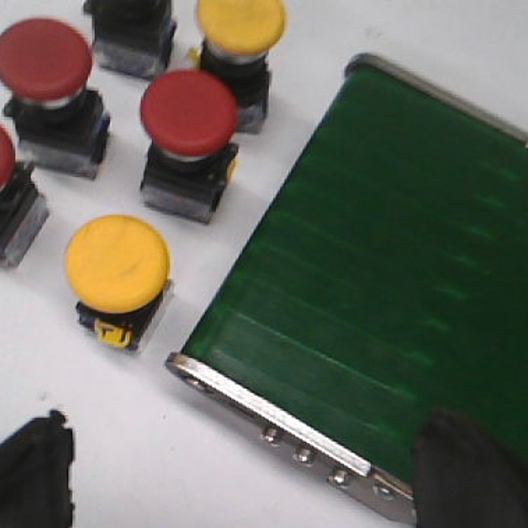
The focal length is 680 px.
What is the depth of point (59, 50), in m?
0.27
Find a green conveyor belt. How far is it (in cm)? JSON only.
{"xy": [428, 265], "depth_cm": 26.3}
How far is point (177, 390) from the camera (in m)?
0.31
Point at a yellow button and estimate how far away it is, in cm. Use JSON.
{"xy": [117, 257], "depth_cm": 24.8}
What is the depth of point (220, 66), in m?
0.30
